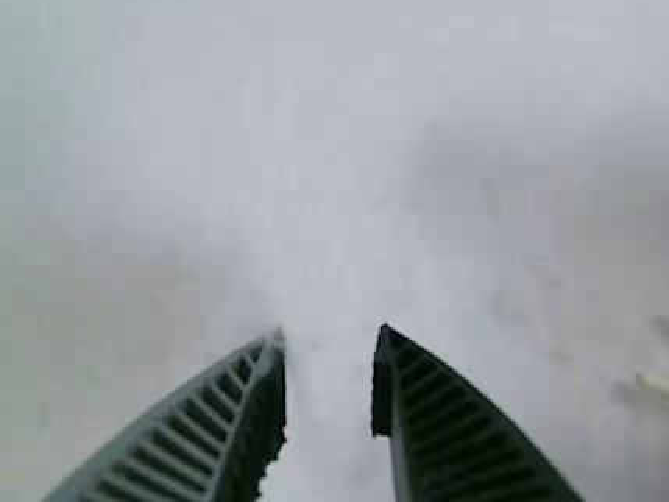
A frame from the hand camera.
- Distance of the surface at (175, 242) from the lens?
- Approximately 20.2 cm
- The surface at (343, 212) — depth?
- Approximately 20.3 cm
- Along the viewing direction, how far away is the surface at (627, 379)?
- Approximately 19.4 cm
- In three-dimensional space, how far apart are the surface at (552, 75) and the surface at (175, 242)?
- Approximately 12.1 cm
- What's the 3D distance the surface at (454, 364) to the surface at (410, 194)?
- Approximately 4.9 cm
